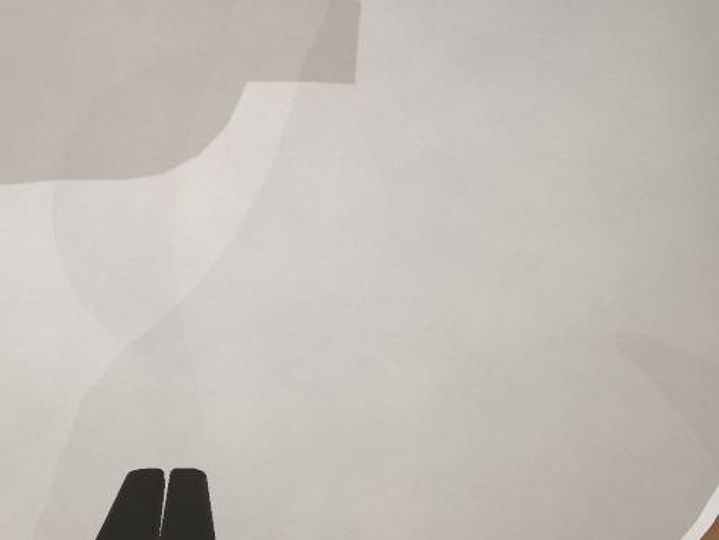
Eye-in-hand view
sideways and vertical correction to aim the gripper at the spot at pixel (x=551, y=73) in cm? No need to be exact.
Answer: 7 centimeters to the right, then 4 centimeters up
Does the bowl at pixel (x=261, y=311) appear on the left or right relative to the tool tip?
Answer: right
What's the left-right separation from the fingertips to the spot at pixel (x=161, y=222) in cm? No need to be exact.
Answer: 1 centimeter to the left
